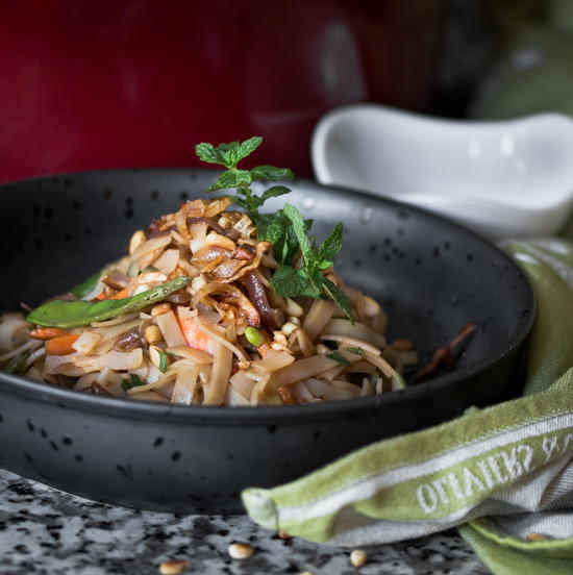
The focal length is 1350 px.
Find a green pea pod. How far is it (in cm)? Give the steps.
Pixel: (98, 307)
Edges: (27, 320), (190, 278)
Size in the image = sqrt((190 - 27)^2 + (320 - 278)^2) = 168 px
True size ≈ 6.8 cm
Depth = focal length * true size / size in the image = 1350 * 6.8 / 168 = 54.6 cm
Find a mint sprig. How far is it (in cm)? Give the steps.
Pixel: (312, 266)
Edges: (294, 206), (352, 322)
Size in the image = sqrt((352 - 294)^2 + (322 - 206)^2) = 130 px
True size ≈ 5.2 cm
Depth = focal length * true size / size in the image = 1350 * 5.2 / 130 = 54.0 cm
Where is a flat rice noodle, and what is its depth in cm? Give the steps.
Pixel: (302, 370)
Edges: (271, 381), (334, 359)
Size in the image = sqrt((334 - 271)^2 + (381 - 359)^2) = 67 px
True size ≈ 2.6 cm
Depth = focal length * true size / size in the image = 1350 * 2.6 / 67 = 52.4 cm
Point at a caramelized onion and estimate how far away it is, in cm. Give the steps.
Pixel: (263, 301)
Edges: (245, 274), (279, 328)
Size in the image = sqrt((279 - 245)^2 + (328 - 274)^2) = 64 px
True size ≈ 2.6 cm
Depth = focal length * true size / size in the image = 1350 * 2.6 / 64 = 54.8 cm
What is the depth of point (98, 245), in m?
0.664
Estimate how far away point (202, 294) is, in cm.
53.7
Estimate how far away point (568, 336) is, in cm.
58.5
